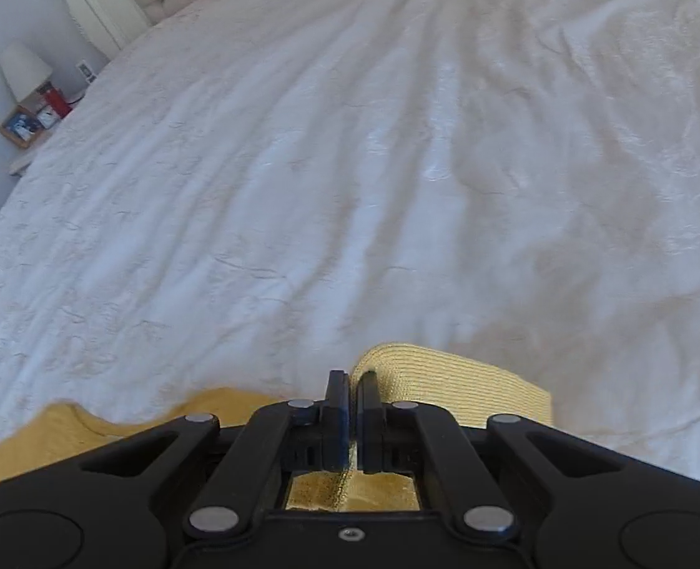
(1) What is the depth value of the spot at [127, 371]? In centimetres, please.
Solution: Around 48.1 centimetres.
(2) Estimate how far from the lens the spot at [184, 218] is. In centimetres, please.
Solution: 60.5 centimetres or so.
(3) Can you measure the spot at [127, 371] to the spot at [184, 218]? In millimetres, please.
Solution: 229 millimetres
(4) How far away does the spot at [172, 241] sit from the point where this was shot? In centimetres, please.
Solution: The camera is 58.3 centimetres from the spot at [172, 241].
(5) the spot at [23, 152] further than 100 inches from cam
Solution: No
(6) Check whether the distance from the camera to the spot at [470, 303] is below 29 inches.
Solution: Yes
